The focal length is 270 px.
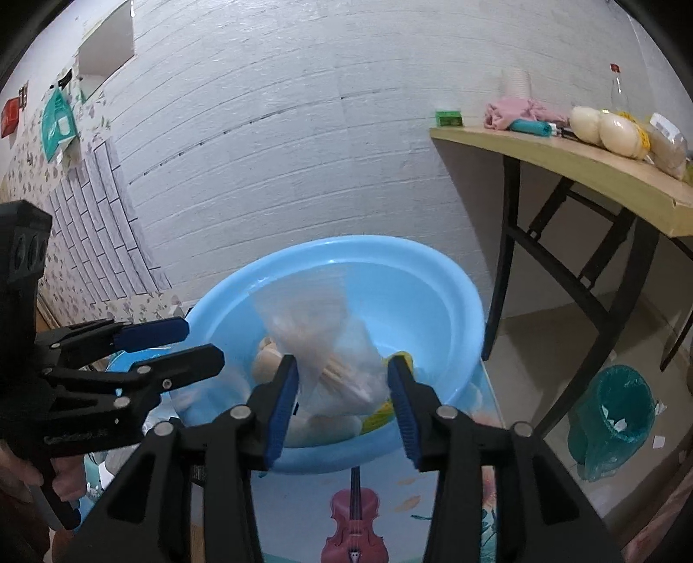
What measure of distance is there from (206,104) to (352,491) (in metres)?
0.786

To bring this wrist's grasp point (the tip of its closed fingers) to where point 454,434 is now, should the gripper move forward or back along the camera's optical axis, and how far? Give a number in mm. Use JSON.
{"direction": "back", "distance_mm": 65}

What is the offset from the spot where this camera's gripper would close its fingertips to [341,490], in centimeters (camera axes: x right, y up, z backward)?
(-0.2, -11.4, -3.1)

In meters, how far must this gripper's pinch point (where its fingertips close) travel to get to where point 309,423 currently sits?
0.040

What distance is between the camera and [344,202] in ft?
2.120

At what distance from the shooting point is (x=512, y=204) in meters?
0.504

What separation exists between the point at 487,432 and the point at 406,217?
2.140 ft

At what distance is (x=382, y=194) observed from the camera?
0.632m

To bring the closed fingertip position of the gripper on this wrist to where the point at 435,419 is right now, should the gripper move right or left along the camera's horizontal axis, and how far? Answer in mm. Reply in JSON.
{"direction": "right", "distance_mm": 28}

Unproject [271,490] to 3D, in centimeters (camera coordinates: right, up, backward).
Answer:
(-5.8, -16.0, -16.5)

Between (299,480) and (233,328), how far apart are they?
0.541 ft

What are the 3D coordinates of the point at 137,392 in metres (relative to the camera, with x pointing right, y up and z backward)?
(-0.089, -0.043, -0.083)

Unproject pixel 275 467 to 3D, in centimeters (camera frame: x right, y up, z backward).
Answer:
(-3.2, -8.3, -10.2)

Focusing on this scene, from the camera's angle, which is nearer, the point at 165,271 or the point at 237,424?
the point at 237,424

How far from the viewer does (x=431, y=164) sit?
0.579m

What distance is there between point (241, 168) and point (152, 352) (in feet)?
1.587

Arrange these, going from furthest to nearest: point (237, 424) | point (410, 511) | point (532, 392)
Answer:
point (532, 392), point (410, 511), point (237, 424)

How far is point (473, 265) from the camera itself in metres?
0.738

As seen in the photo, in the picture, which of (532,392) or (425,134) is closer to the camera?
(425,134)

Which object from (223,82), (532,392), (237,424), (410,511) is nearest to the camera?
(237,424)

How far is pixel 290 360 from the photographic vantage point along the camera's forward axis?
113 millimetres

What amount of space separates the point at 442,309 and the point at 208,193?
0.674m

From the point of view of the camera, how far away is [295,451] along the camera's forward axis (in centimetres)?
10.8

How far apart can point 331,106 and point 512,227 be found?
509 millimetres

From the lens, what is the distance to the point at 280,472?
0.103 m

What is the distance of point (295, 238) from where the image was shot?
705mm
